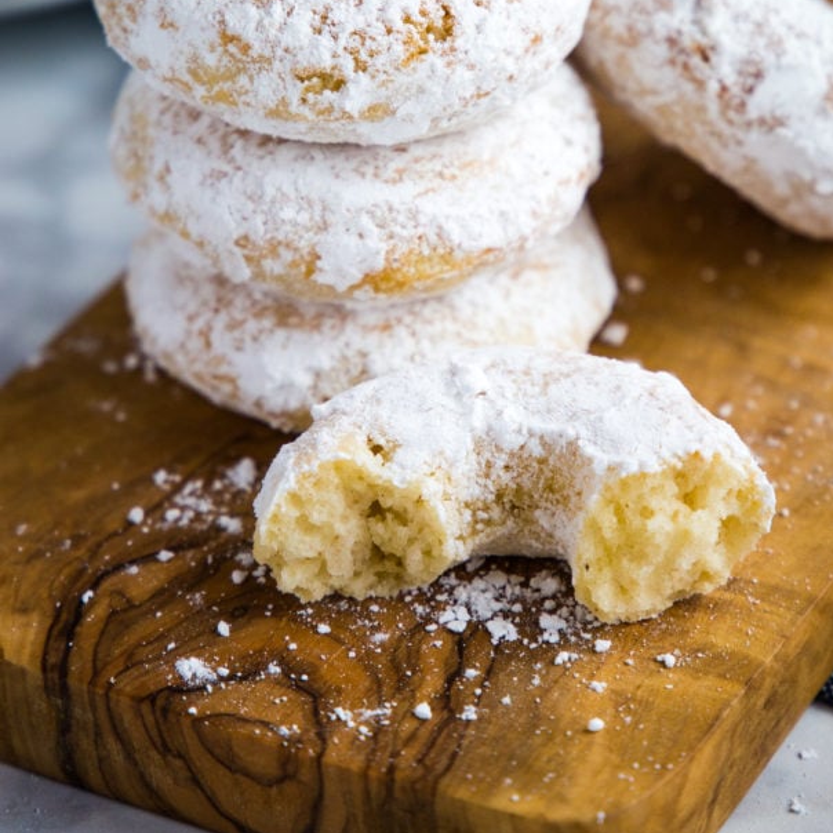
The depth of the stack of donuts located at (x=348, y=97) is 42.2 centimetres.
The bitten donut located at (x=513, y=480) appears at a camera distance of 42.4 centimetres.
The physical length of the bitten donut located at (x=513, y=480) comes to roughly 7.7 centimetres.
